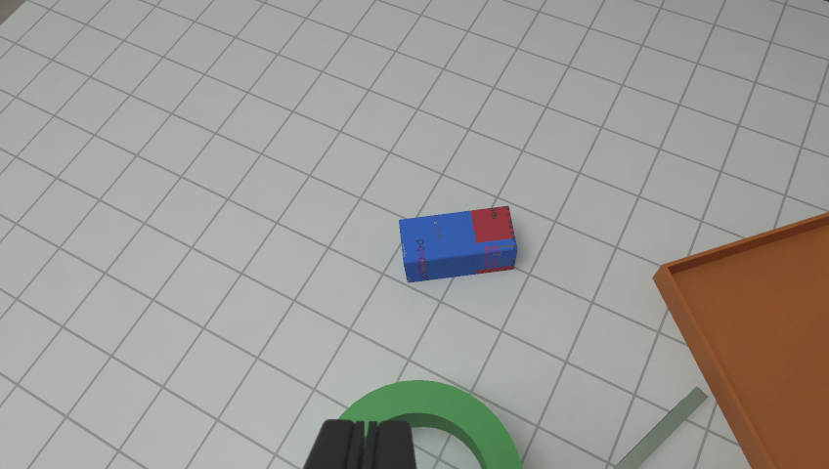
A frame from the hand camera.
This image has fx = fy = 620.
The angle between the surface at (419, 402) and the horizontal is 0°.
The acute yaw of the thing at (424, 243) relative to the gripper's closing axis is 7°.
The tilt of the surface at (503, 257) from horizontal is 90°.
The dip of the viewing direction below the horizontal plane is 64°.
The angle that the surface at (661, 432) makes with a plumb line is 89°.
